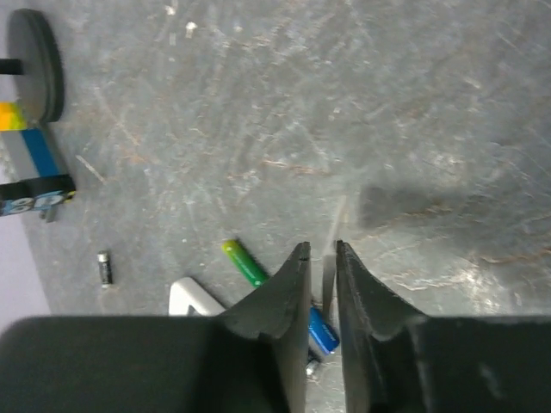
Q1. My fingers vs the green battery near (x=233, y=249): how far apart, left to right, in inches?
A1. Left by 2.3in.

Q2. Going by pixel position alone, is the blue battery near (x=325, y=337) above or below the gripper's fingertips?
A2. Below.

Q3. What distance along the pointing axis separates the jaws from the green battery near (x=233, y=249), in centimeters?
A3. 5.1cm.

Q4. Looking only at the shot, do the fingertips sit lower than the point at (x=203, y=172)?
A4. Yes.

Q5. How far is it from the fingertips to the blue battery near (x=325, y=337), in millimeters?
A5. 80mm.

